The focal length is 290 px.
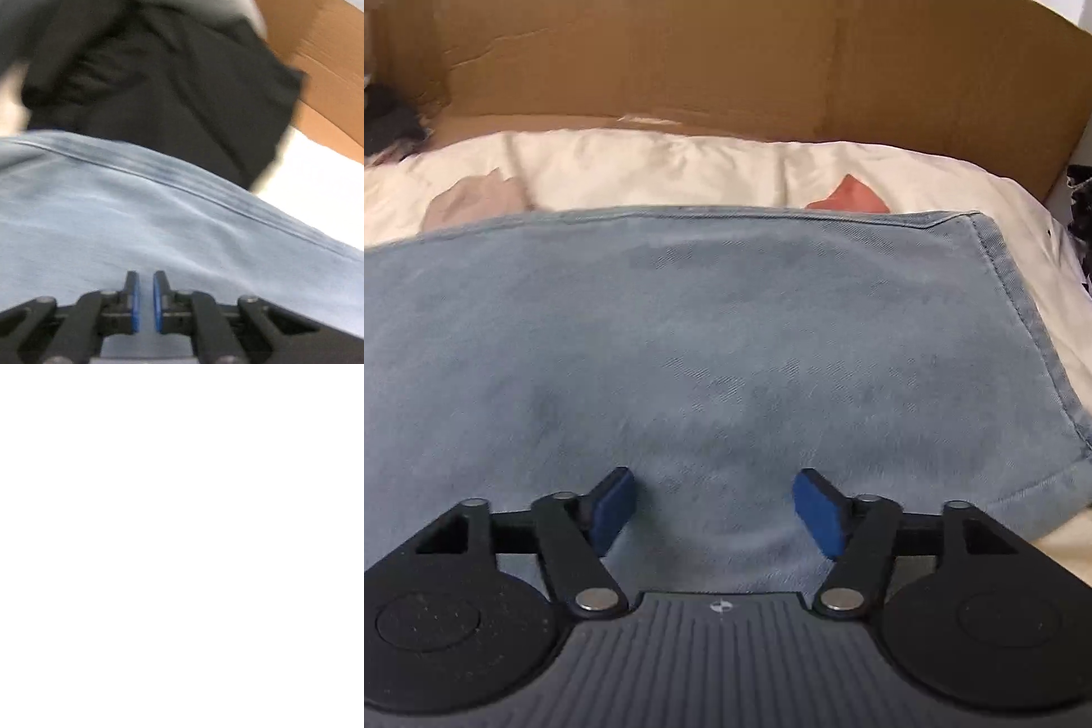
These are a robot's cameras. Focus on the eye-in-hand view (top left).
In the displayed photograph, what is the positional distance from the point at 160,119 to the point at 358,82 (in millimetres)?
488

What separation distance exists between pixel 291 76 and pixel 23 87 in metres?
0.257

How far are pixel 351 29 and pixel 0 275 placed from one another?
644 millimetres

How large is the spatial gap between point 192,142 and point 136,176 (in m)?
0.058

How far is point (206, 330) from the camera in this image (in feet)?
0.233

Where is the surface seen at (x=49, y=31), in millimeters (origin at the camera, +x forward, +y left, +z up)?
(213, 114, 138)

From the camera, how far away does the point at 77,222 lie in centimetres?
17.6

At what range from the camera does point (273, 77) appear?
10.08 inches

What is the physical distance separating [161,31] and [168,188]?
15.1cm

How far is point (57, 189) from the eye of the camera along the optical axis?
186mm

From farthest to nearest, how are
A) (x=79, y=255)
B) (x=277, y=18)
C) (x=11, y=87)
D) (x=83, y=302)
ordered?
(x=277, y=18)
(x=11, y=87)
(x=79, y=255)
(x=83, y=302)

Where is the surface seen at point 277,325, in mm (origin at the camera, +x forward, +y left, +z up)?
(79, -31, -44)

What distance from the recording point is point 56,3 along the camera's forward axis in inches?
8.52

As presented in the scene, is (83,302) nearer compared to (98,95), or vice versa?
(83,302)

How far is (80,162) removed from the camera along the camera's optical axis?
0.193 m

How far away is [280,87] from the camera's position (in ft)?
0.857

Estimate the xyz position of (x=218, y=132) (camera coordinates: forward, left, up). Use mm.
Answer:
(238, -31, 42)

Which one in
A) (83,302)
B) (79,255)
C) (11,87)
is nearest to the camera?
(83,302)

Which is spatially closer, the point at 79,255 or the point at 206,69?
the point at 79,255

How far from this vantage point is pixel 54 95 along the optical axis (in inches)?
8.49

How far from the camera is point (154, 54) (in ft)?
0.783

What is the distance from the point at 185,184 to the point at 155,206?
1.05 inches
